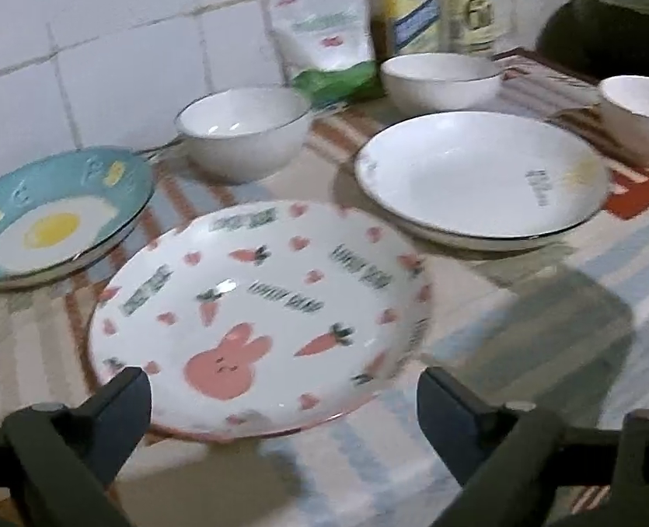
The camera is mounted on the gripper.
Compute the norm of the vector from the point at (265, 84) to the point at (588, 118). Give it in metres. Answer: 0.357
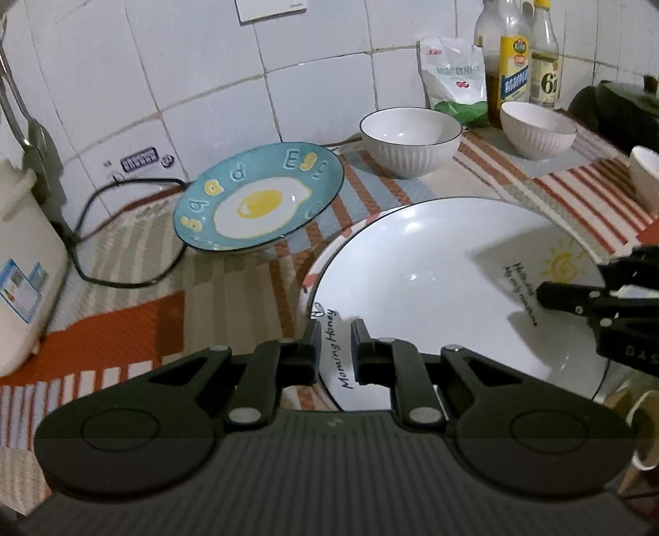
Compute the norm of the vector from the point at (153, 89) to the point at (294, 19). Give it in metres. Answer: 0.203
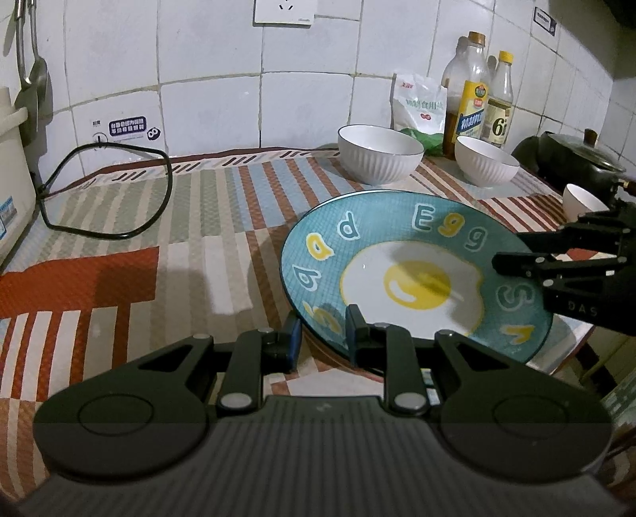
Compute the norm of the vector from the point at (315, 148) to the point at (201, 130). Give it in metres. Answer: 0.193
